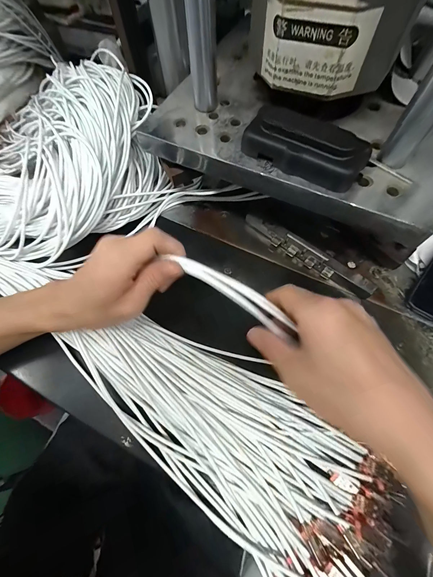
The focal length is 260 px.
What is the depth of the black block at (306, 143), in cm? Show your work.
Opposite edges: (248, 125), (362, 169)
Real size: about 10.7 cm
Size in pixels = sqrt((362 - 248)^2 + (169 - 125)^2) = 122 px
Depth = focal length * real size / size in pixels = 260 * 10.7 / 122 = 22.8 cm
